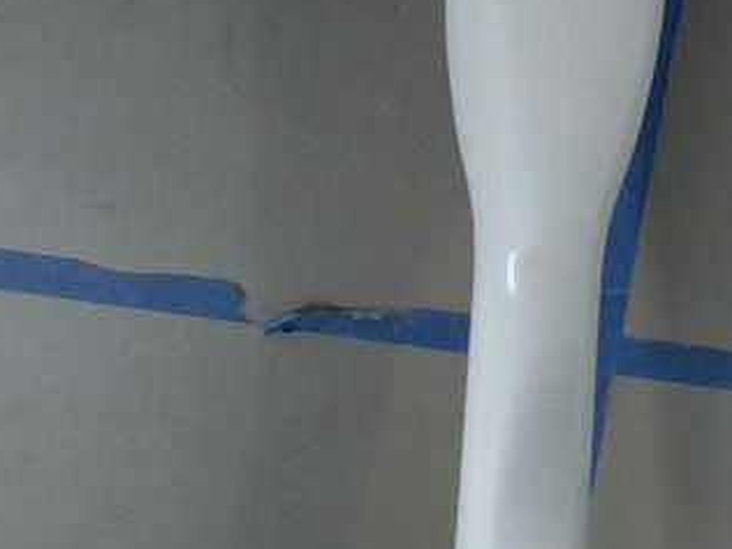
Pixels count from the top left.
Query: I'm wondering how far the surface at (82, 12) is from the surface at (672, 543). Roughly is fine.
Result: 19 cm.
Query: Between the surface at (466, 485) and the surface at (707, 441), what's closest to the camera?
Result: The surface at (466, 485).
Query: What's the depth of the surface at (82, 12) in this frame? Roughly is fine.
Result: 24 cm.
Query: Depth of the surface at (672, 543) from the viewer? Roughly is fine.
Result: 26 cm.
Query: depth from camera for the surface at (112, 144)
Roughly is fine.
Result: 25 cm.
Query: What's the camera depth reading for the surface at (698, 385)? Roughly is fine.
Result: 25 cm.
